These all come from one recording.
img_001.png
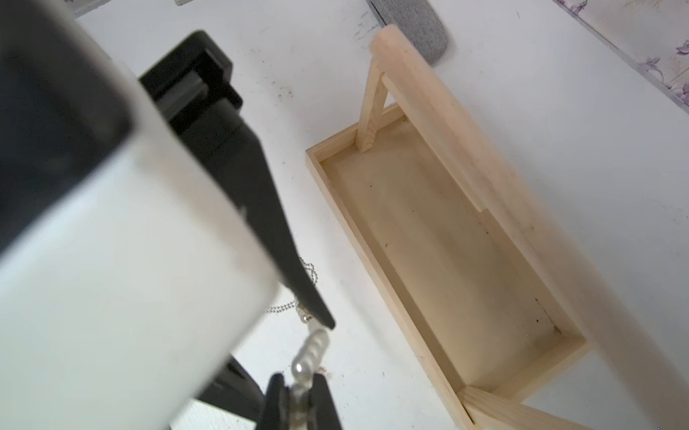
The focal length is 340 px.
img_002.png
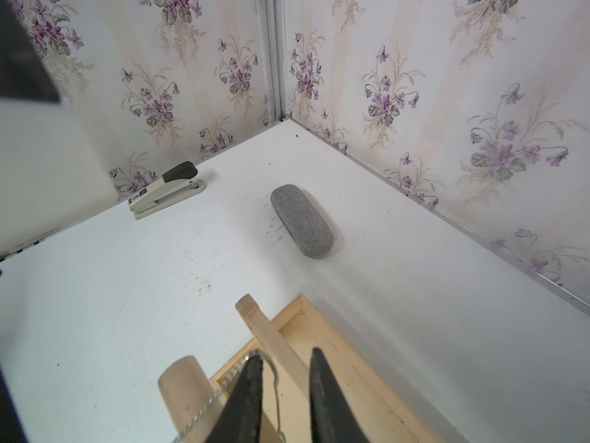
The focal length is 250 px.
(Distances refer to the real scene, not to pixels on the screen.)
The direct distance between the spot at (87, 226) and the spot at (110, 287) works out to 169 mm.
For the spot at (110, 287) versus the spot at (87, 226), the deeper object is the spot at (87, 226).
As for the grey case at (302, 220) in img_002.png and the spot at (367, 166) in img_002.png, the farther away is the spot at (367, 166) in img_002.png.
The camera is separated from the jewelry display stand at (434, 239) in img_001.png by 410 mm.
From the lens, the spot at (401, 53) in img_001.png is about 176 mm away.
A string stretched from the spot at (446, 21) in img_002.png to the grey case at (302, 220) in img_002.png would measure 342 mm.
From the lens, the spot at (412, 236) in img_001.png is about 408 mm away.
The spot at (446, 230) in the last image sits 460 mm from the camera.
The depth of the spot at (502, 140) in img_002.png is 388 mm.
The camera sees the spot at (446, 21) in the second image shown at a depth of 370 mm.
